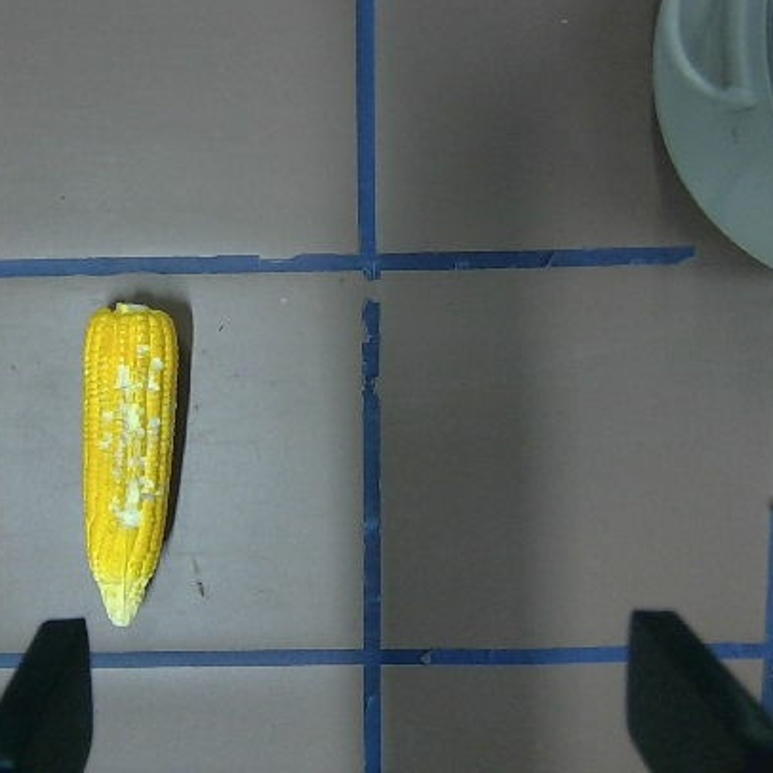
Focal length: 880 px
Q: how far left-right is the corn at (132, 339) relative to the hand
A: Left 94 mm
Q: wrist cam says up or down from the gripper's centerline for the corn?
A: Up
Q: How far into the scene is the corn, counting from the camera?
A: About 472 mm
